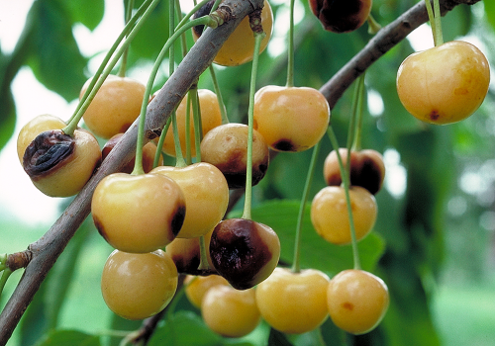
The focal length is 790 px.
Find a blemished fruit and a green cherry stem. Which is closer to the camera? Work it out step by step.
Blemished fruit: at (138, 211), depth ~ 17.2 cm
Green cherry stem: at (251, 127), depth ~ 19.7 cm
Compare the depths: 17.2 < 19.7
Answer: blemished fruit
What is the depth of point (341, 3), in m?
0.23
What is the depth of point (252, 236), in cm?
18.8
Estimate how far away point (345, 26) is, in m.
0.24
